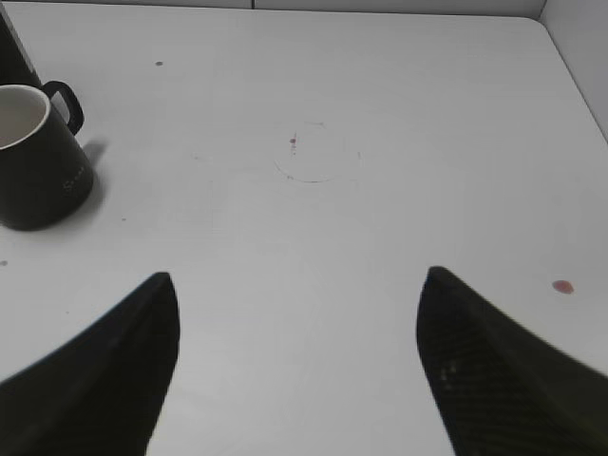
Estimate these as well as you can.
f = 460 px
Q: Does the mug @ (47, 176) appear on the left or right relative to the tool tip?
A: left
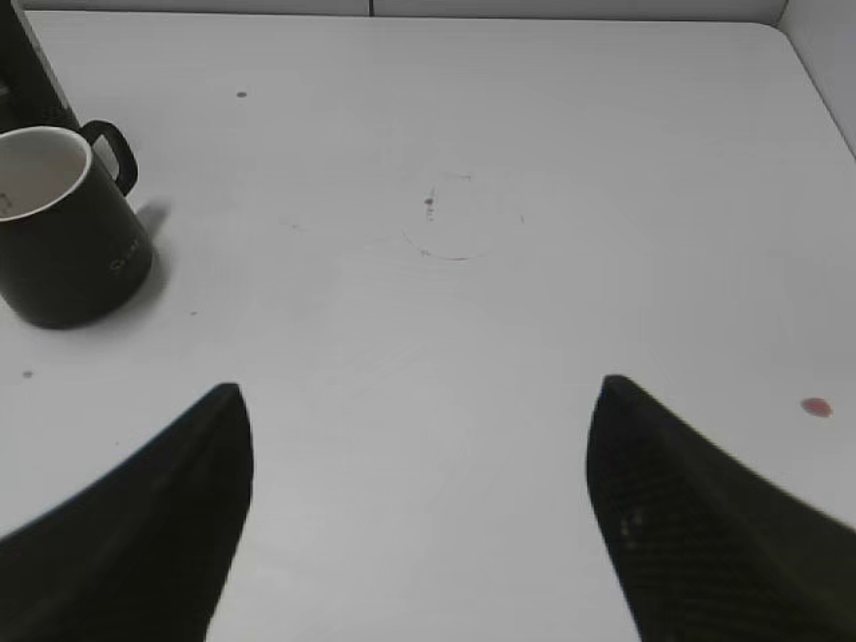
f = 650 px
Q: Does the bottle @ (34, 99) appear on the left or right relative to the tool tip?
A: left
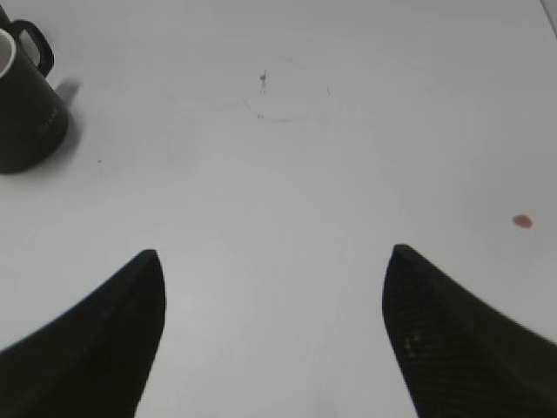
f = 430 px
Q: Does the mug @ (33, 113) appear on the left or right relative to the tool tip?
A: left
